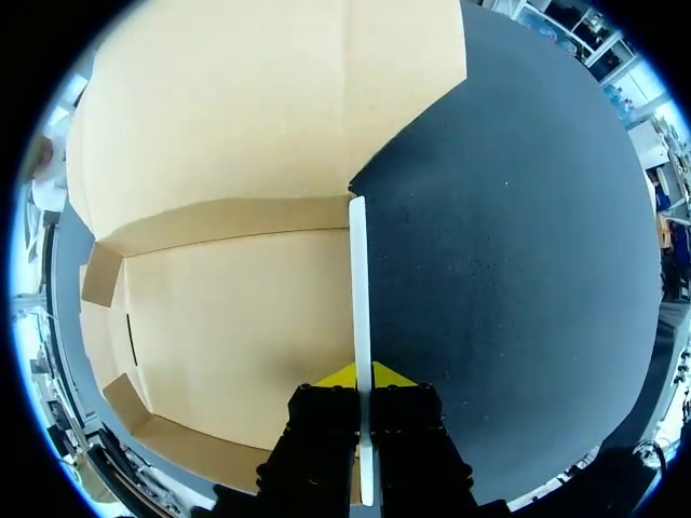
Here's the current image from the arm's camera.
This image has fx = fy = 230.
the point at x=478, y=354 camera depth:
4.2 in
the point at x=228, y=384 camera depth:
4.2 in
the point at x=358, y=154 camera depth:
4.2 in
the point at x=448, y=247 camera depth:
4.2 in
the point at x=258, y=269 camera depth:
4.2 in
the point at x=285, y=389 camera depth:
4.2 in
